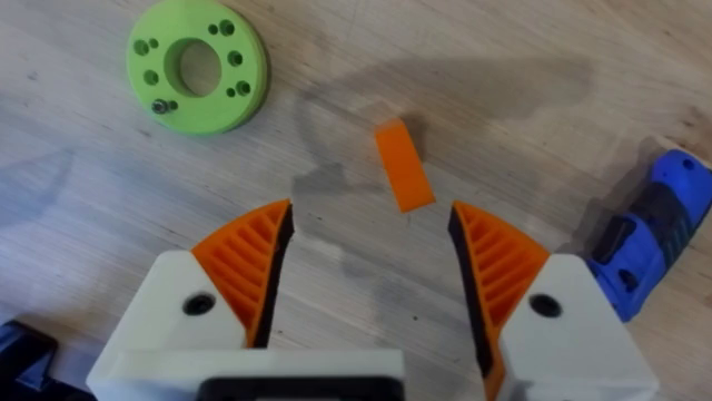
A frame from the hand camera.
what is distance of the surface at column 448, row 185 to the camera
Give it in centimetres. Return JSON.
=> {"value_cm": 30.4}
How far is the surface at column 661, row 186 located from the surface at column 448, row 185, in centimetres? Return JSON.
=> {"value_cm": 14.4}
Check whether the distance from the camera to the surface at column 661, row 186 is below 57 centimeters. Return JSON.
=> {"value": true}
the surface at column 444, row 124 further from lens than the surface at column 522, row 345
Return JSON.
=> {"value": true}
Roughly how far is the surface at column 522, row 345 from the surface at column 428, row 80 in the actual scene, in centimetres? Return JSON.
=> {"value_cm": 19.5}
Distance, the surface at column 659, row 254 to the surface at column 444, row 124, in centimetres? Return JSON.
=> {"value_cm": 17.2}
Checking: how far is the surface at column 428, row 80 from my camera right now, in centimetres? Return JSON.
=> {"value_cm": 28.4}
